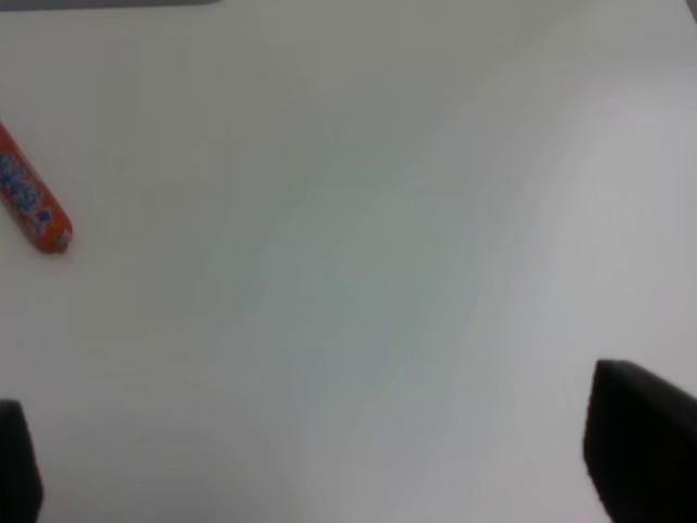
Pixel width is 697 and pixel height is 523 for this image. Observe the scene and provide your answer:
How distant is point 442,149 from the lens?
1.693 ft

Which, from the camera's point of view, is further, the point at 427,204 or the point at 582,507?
the point at 427,204

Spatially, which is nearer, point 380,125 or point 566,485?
point 566,485

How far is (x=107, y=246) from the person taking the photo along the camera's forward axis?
1.529ft

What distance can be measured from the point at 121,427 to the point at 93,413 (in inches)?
0.81

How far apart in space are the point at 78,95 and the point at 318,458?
1.214ft

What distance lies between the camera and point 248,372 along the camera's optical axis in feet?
1.348

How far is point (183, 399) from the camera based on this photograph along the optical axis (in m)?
0.401

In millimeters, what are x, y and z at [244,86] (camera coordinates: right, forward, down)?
(-92, 561, -158)

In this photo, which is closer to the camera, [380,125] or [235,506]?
[235,506]

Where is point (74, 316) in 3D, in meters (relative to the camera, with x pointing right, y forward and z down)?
(-0.181, 0.435, 0.026)

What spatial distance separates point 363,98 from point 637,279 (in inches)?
10.05

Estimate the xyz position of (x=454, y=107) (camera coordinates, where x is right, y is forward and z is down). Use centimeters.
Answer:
(8.0, 54.3, -13.6)

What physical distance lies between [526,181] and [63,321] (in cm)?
33.5

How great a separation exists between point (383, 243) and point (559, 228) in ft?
0.406

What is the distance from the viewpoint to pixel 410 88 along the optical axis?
0.556m

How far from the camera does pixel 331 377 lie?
40.8 centimetres

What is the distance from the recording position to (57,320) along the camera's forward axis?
1.421 feet

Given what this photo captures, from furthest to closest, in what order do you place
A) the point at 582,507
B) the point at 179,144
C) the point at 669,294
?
the point at 179,144 > the point at 669,294 > the point at 582,507

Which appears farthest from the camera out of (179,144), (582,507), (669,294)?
(179,144)

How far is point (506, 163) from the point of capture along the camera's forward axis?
19.94 inches

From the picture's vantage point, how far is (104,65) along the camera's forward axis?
576 mm

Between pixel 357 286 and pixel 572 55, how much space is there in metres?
0.300
